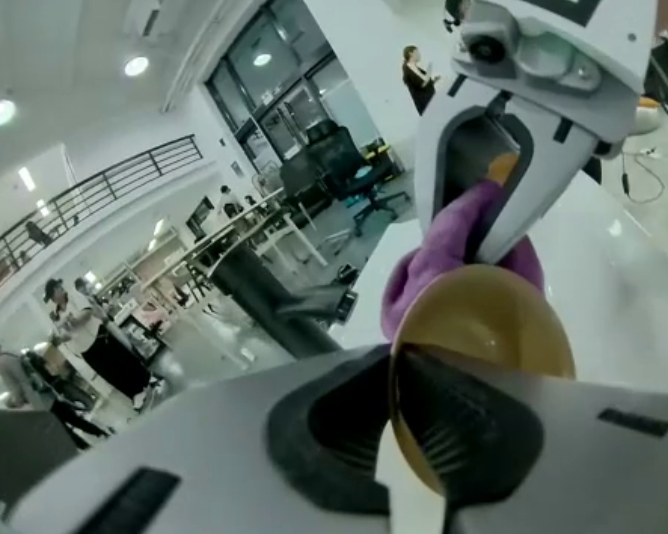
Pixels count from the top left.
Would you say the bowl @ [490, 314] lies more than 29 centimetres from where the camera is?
no

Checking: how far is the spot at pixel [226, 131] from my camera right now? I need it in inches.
178.5 inches

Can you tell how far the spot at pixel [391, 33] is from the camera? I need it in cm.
207.4 centimetres

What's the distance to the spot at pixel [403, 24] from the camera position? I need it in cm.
192.1 centimetres

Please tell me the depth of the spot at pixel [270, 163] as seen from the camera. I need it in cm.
474.2 centimetres

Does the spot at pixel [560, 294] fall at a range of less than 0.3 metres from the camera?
yes

